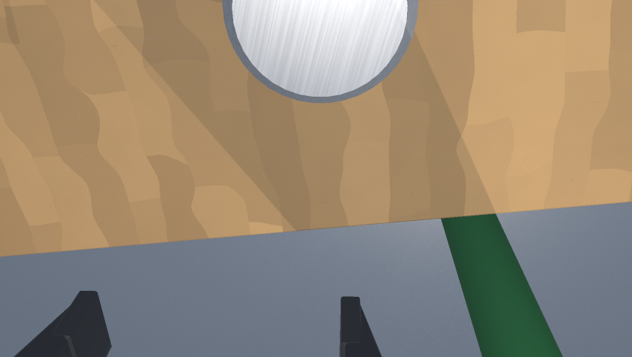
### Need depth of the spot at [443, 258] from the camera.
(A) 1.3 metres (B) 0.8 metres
A

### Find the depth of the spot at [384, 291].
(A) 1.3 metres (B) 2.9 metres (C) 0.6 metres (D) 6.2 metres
A

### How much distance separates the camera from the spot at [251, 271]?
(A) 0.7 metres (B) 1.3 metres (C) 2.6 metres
B

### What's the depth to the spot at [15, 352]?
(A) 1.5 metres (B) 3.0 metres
A

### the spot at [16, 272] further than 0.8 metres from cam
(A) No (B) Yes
B

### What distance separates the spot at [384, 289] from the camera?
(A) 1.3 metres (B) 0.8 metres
A

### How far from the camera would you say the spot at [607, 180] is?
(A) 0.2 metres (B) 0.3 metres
B

